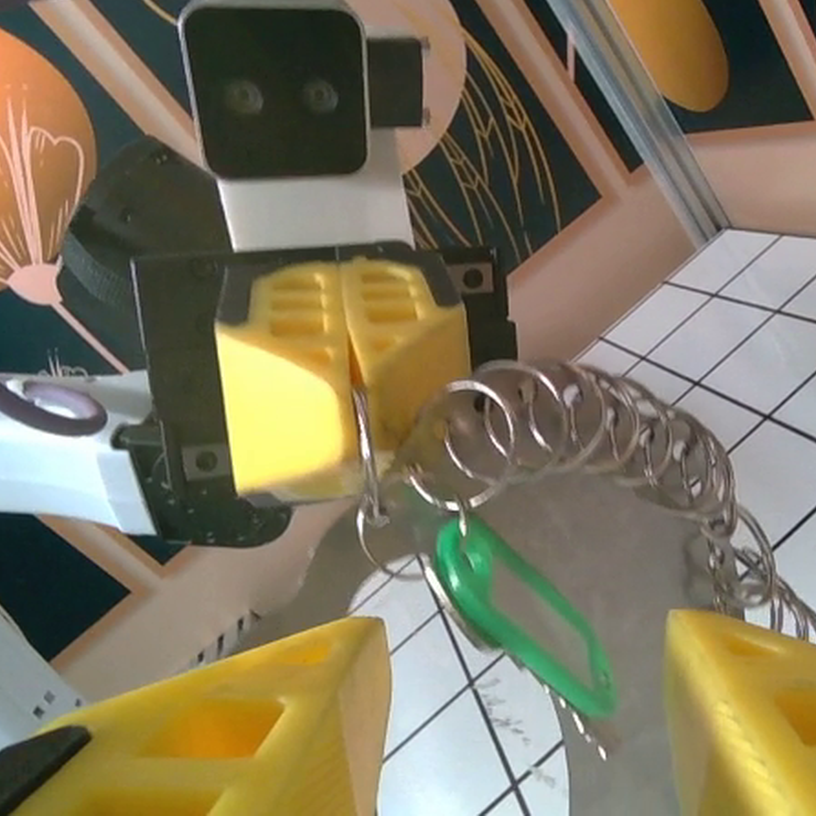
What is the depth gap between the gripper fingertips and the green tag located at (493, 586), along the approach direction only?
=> Approx. 3.4 centimeters.
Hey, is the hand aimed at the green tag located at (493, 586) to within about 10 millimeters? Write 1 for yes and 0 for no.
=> 0
